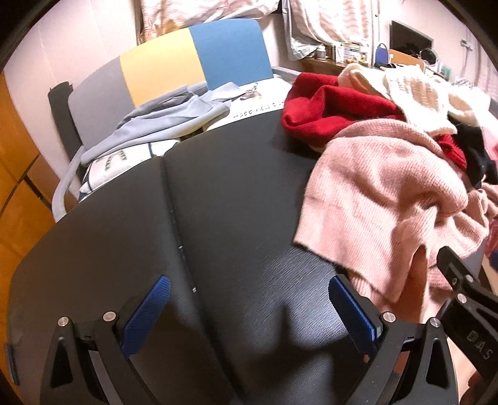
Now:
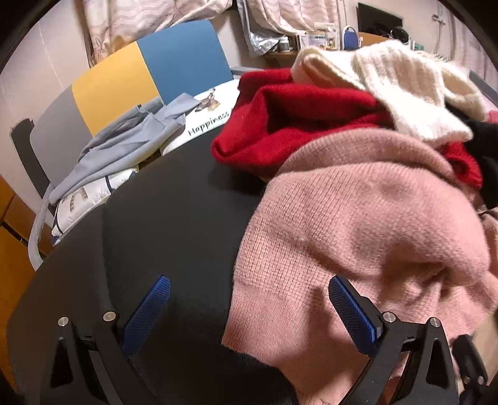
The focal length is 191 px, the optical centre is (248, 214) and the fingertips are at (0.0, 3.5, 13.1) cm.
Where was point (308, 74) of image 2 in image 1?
[351, 82]
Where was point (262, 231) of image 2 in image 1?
[327, 166]
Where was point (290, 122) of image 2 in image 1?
[337, 113]
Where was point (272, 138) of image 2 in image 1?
[326, 120]
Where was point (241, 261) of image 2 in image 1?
[312, 183]
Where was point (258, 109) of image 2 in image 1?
[320, 98]
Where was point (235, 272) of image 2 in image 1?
[306, 191]
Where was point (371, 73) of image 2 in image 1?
[394, 88]
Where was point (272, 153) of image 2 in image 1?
[326, 129]
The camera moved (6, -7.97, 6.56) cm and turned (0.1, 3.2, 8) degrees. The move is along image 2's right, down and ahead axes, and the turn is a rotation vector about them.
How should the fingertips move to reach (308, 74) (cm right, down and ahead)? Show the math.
In image 1: (351, 82)
Lens distortion: too large to triangulate
Depth ~ 18.4 cm
Right of the camera ~ 7.6 cm
Down from the camera ~ -17.9 cm
From the fingertips = (right, down, depth) - fingertips = (7.6, -17.9, 18.4) - (0.0, 3.5, 13.1) = (7.6, -21.4, 5.3) cm
Is that point where the fingertips would close? no
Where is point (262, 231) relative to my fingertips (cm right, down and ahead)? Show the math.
In image 1: (327, 166)
Lens distortion: too large to triangulate
Depth ~ 13.9 cm
Right of the camera = (x - centre x) * depth / focal length = (262 - 248) * 13.9 / 191 = 1.0 cm
Down from the camera = (y - centre y) * depth / focal length = (231 - 214) * 13.9 / 191 = 1.2 cm
From the fingertips = (right, down, depth) - fingertips = (1.0, 1.2, 13.9) - (0.0, 3.5, 13.1) = (1.0, -2.3, 0.8) cm
Is that point where the fingertips would close? no
